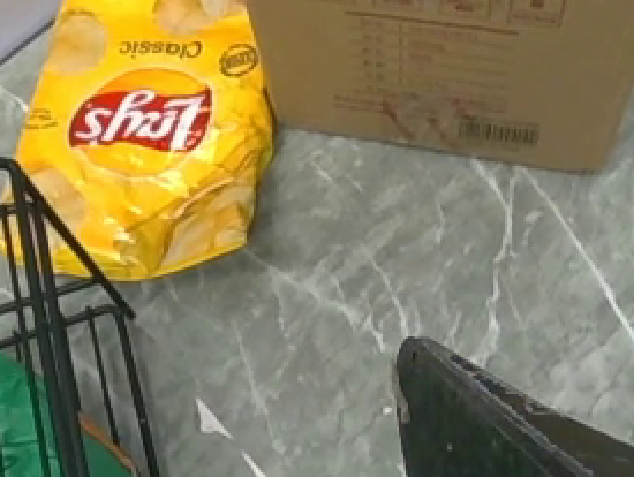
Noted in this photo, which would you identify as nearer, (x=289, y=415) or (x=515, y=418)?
(x=515, y=418)

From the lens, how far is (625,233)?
498mm

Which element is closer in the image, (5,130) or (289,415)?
(289,415)

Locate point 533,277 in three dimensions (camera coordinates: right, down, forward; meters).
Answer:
(0.110, 0.021, 0.490)

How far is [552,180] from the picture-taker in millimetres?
515

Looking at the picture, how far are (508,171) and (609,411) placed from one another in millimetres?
140

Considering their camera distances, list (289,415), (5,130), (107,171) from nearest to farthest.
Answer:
(289,415), (107,171), (5,130)

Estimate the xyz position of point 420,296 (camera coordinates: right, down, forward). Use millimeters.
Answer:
(53, 31, 491)

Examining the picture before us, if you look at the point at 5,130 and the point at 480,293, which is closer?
the point at 480,293

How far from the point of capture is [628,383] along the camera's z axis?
18.16 inches

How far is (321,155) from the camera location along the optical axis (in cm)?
53.6

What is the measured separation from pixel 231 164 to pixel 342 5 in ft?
0.39

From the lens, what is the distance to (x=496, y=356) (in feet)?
1.55

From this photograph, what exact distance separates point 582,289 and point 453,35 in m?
0.15

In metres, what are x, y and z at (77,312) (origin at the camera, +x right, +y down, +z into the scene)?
(-0.137, 0.042, 0.503)

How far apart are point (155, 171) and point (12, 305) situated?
11.3 cm

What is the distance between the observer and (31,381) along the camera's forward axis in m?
0.34

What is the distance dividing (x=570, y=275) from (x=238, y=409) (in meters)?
0.18

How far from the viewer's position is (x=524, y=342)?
475 mm

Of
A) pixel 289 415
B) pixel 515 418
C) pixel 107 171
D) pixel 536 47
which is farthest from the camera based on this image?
pixel 107 171

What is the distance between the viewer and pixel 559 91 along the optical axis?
449 millimetres

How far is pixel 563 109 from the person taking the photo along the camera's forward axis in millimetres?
461

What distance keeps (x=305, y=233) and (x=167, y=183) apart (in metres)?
0.08
